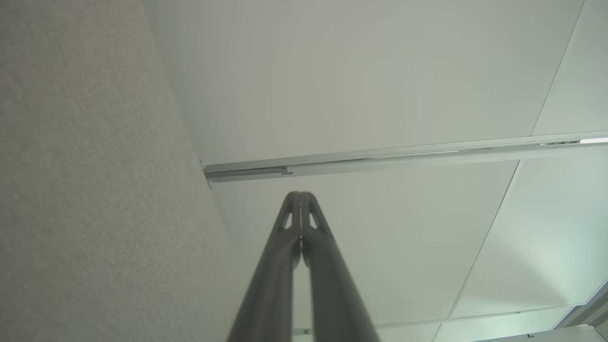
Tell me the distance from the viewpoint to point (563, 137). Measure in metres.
0.732 m
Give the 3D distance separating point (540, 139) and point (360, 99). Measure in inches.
24.8 in
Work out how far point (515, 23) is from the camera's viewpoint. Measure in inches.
21.8 in
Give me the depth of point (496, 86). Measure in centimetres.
64.1 cm
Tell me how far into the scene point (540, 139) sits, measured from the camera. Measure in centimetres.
72.7 cm
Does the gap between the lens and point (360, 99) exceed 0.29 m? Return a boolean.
True
